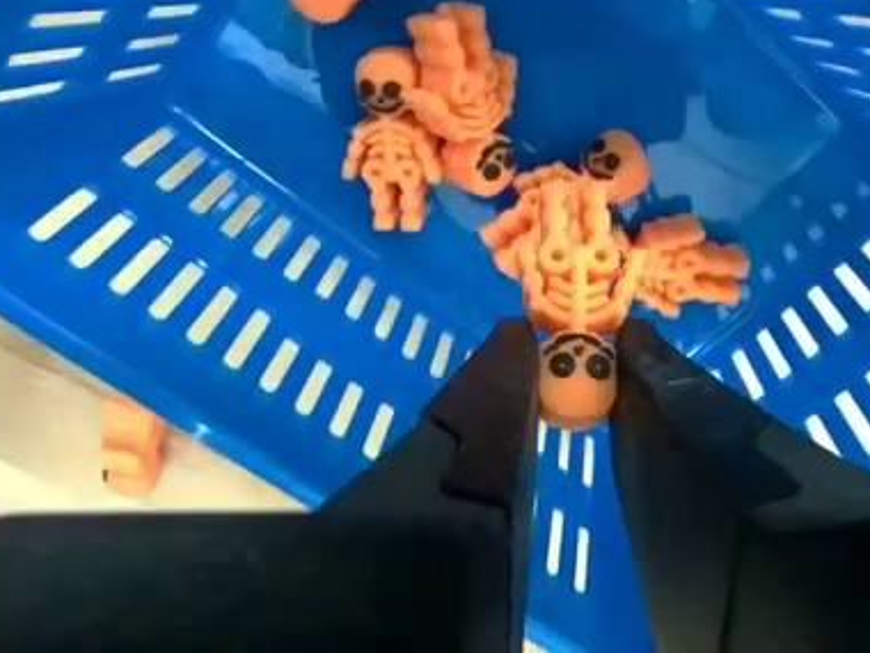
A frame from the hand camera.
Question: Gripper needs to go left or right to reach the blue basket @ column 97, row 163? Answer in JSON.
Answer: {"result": "left"}

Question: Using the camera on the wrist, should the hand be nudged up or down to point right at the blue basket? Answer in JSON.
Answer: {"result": "up"}

